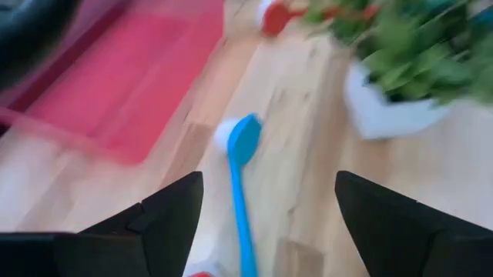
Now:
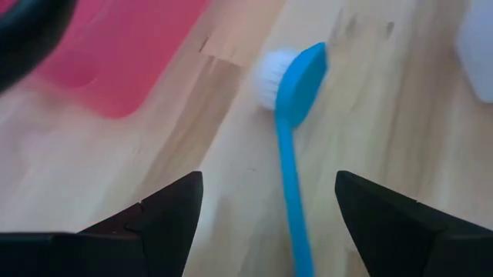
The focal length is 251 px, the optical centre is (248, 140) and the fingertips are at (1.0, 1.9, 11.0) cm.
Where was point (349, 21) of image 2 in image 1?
[280, 94]
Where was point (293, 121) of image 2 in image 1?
[241, 160]
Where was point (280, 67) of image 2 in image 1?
[229, 128]
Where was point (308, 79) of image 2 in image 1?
[247, 133]
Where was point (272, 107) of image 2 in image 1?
[228, 152]
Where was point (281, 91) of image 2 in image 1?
[230, 143]
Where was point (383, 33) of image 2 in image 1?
[302, 100]
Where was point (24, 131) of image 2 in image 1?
[73, 179]
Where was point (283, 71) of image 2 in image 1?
[231, 130]
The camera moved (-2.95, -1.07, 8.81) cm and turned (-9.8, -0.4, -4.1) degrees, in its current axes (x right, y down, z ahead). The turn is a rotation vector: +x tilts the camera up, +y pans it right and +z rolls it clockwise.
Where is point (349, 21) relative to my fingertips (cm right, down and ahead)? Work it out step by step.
Match in image 1: (280, 94)
Lens distortion: small
With the camera's turn undone = (280, 94) rotated by (9.8, 0.4, 4.1) degrees = (288, 50)
Parallax in x = 288 − 349 = -61 px
Pixels from centre = 288 − 248 = 40 px
Depth = (focal length × move right − pixels from centre × move ahead) / parallax = (251 × (-2.95) − 40 × 8.81) / (-61) = (-740.45 − 352.4) / (-61) = -1092.85 / (-61) = 17.9 cm
Right of the camera = (x − centre x) × depth / focal length = (349 − 248) × 17.9 / 251 = 7.2 cm
Down from the camera = (y − centre y) × depth / focal length = (21 − 140) × 17.9 / 251 = -8.5 cm
From the fingertips = (right, down, depth) − fingertips = (7.2, -8.5, 17.9) − (1.0, 1.9, 11.0) = (6.2, -10.4, 6.9) cm
Would closing now pinch that exact spot? no
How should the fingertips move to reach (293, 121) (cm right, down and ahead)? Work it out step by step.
Match in image 1: (241, 160)
Lens distortion: small
With the camera's turn undone = (241, 160) rotated by (9.8, 0.4, 4.1) degrees = (243, 117)
Parallax in x = 243 − 293 = -50 px
Pixels from centre = 243 − 248 = -5 px
Depth = (focal length × move right − pixels from centre × move ahead) / parallax = (251 × (-2.95) − (-5) × 8.81) / (-50) = (-740.45 − (-44.05)) / (-50) = -696.4 / (-50) = 13.9 cm
Right of the camera = (x − centre x) × depth / focal length = (293 − 248) × 13.9 / 251 = 2.5 cm
Down from the camera = (y − centre y) × depth / focal length = (121 − 140) × 13.9 / 251 = -1.1 cm
From the fingertips = (right, down, depth) − fingertips = (2.5, -1.1, 13.9) − (1.0, 1.9, 11.0) = (1.5, -3.0, 2.9) cm
Would closing now pinch that exact spot? no
